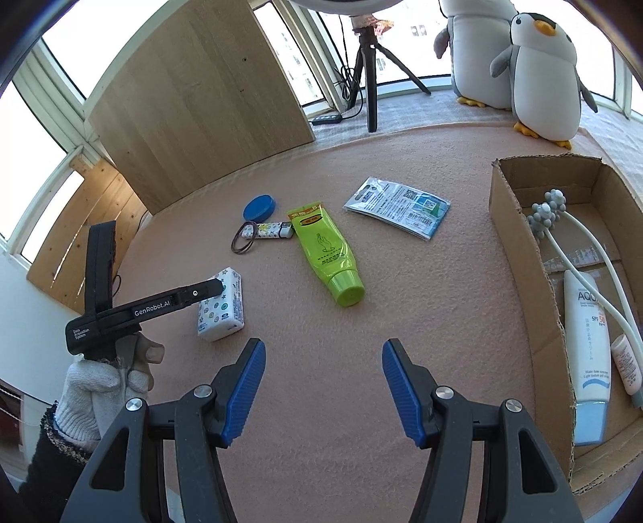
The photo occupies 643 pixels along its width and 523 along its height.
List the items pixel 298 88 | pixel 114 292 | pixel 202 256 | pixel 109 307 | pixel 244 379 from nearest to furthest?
pixel 244 379 < pixel 109 307 < pixel 202 256 < pixel 298 88 < pixel 114 292

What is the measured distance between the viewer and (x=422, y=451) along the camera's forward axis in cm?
13.9

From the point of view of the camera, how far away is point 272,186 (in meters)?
0.380

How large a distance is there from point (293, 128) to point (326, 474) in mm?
500

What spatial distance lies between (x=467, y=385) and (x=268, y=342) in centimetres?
18.5

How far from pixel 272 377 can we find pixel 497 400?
19.5cm

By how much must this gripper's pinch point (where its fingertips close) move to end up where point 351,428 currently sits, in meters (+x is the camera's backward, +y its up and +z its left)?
(-0.039, -0.080, -0.021)

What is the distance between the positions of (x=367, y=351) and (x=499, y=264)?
0.467ft

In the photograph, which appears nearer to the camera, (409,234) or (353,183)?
(409,234)

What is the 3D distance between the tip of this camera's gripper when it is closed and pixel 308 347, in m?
0.094

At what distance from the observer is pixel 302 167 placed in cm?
37.4

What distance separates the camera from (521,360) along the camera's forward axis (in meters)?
0.138

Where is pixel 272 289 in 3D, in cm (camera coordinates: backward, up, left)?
(-27.0, -1.1, 5.6)

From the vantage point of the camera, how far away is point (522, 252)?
140mm

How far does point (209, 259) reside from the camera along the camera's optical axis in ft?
1.150

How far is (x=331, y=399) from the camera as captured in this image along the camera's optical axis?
187 millimetres

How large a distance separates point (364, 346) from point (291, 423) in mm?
93

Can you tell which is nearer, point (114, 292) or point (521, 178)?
point (521, 178)

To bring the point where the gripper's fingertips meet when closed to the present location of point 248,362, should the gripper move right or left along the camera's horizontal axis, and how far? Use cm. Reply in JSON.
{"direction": "left", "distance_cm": 3.2}

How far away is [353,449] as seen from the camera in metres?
0.158

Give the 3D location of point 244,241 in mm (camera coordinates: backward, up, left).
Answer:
(-333, 52, 109)

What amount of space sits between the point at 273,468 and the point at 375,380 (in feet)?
0.401

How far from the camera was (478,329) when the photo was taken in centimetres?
16.6

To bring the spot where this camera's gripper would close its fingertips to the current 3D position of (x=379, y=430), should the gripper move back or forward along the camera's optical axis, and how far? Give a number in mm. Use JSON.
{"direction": "forward", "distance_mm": 30}

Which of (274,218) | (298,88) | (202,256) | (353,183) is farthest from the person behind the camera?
(298,88)

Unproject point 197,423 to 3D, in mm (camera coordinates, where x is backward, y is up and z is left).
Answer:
(-59, -43, 38)

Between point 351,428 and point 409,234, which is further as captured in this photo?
point 409,234
